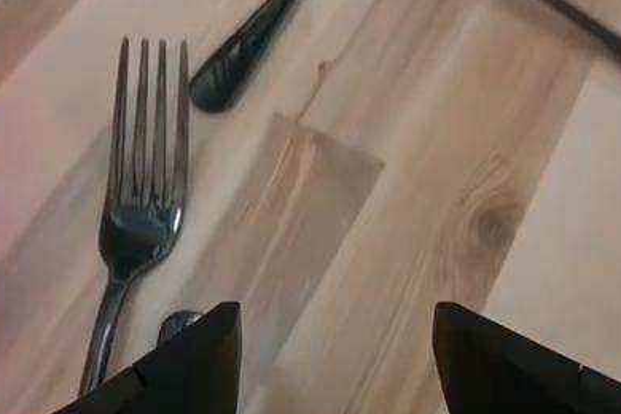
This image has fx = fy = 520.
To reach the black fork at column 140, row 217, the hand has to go left.
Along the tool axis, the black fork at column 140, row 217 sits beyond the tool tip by 5.4 cm.
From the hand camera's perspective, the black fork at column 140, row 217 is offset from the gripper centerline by 0.7 cm up.
